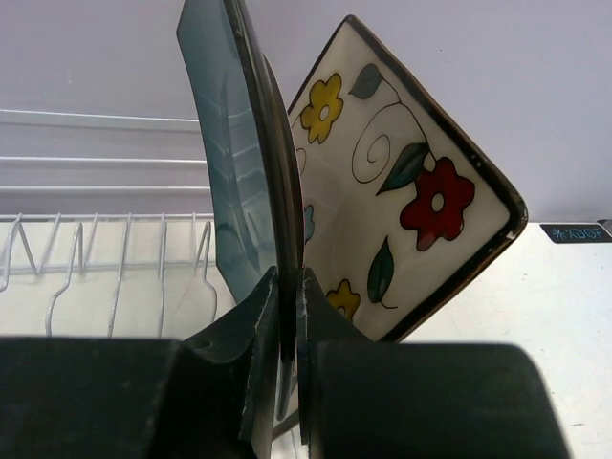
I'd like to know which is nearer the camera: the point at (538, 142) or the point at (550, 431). point at (550, 431)
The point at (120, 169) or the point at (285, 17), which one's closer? point at (285, 17)
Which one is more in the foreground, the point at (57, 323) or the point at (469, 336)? point at (57, 323)
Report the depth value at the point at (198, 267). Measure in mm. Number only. 335
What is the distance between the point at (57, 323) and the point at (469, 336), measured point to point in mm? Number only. 347
